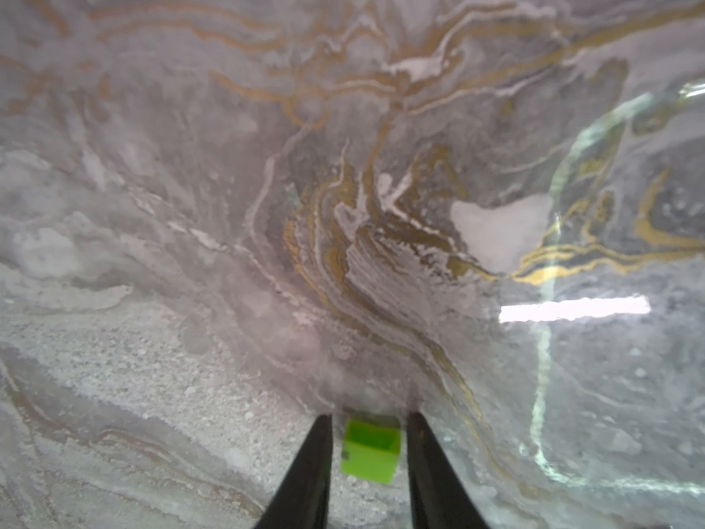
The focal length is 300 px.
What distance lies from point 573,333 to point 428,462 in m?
0.05

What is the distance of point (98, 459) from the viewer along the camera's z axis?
14.3cm

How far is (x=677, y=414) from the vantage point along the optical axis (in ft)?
0.25

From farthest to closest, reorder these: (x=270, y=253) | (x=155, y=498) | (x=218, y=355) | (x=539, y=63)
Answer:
(x=155, y=498) → (x=218, y=355) → (x=270, y=253) → (x=539, y=63)

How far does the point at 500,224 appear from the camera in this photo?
0.212 ft

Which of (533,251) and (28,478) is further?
(28,478)

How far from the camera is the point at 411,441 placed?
0.09m

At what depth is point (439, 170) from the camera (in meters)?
0.06

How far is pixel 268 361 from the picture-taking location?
96mm

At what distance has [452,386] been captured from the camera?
87 millimetres

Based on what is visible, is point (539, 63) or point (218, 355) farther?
point (218, 355)

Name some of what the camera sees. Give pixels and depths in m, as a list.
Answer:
- green cover (371,451): 0.094 m

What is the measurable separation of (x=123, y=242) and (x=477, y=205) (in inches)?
3.74

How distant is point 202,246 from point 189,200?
12 mm

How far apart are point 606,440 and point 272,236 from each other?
0.365 feet

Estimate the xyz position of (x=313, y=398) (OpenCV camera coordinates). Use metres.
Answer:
(-0.012, 0.042, 0.100)

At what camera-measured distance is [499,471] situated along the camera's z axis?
0.322 ft

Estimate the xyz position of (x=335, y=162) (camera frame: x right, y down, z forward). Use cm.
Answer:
(-0.4, -2.1, 6.6)
